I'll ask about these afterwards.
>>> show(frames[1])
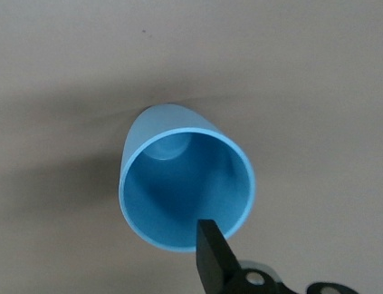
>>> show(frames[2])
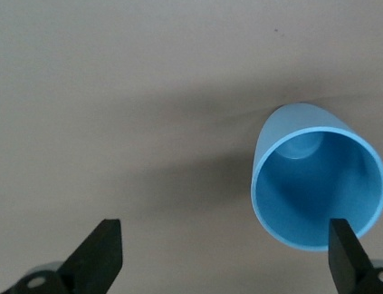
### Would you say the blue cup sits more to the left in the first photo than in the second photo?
yes

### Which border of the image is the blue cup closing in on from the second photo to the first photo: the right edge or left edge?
left edge

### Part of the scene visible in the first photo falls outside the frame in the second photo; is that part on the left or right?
right

